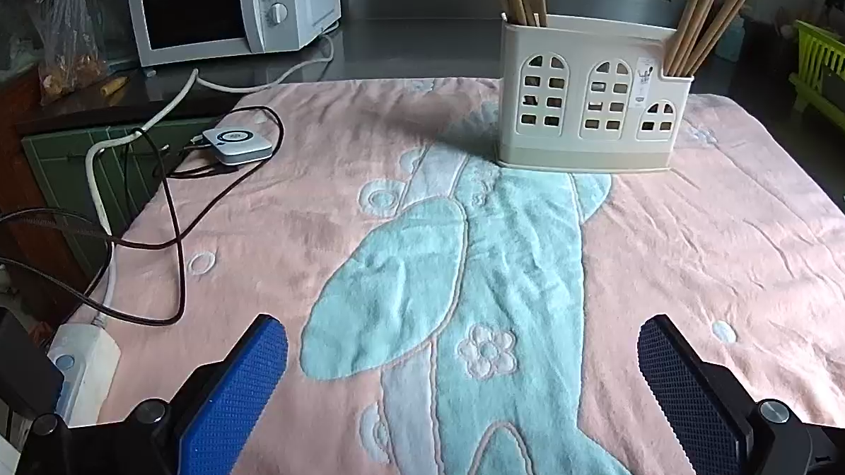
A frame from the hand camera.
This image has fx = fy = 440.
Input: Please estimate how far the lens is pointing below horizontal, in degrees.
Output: about 41 degrees
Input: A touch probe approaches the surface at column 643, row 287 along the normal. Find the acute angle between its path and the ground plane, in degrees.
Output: about 90 degrees
